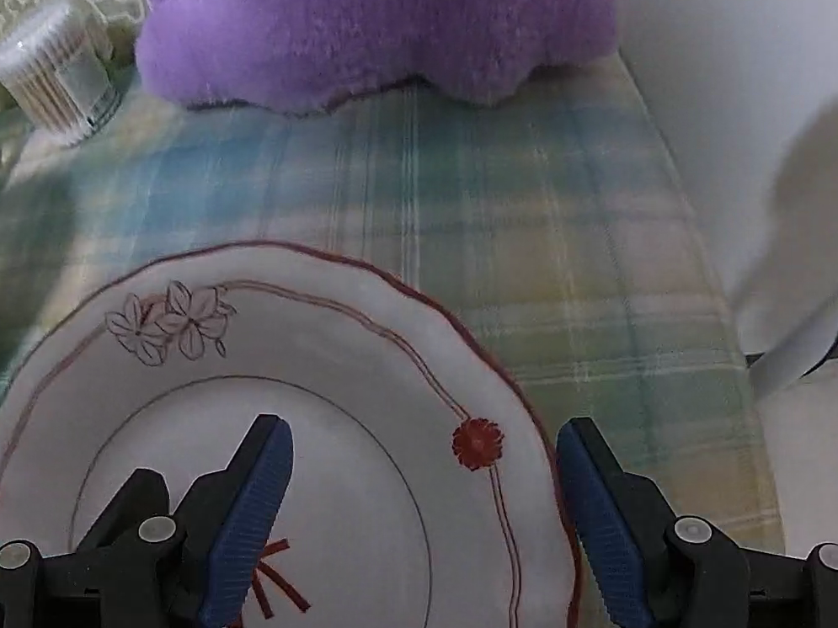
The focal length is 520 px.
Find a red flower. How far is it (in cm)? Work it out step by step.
Location: (476, 441)
Edge pixels: (477, 417), (477, 469)
Span in pixels = 469 - 417 = 52 px
Real span ≈ 1.2 cm
Distance = focal length × real span / span in pixels = 520 × 1.2 / 52 = 12.0 cm
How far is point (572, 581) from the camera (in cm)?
9.1
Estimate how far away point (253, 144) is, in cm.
21.5
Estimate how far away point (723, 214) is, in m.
0.438
